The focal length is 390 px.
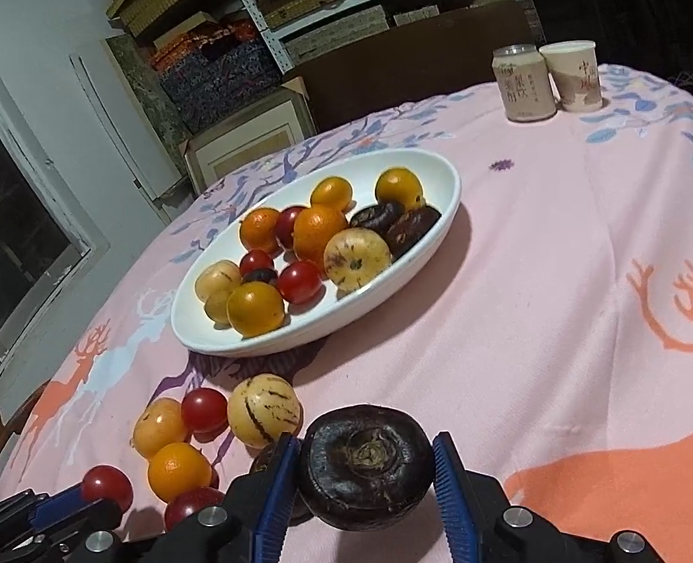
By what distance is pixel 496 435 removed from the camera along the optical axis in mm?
144

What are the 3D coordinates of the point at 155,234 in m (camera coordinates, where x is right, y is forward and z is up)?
(-0.810, 1.525, 0.223)

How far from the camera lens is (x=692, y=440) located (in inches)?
3.90

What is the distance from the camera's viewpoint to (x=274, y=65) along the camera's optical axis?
1393 mm

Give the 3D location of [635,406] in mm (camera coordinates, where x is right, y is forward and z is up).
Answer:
(121, 125, -47)

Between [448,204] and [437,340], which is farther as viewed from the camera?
[448,204]

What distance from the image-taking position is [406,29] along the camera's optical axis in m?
1.12

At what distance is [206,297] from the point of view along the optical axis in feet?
1.01

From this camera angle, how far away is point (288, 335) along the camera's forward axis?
207 mm

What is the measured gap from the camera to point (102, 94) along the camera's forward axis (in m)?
1.28

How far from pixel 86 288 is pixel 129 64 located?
3.359 ft

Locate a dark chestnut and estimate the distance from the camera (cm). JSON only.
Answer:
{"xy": [365, 468], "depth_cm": 10.3}

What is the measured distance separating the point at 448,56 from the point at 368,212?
3.775ft

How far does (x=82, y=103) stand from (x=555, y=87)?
1638 millimetres

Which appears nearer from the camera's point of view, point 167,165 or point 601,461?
point 601,461

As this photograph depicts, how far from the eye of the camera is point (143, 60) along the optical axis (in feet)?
4.74

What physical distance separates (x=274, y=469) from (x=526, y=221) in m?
0.24

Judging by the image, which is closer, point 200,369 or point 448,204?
point 448,204
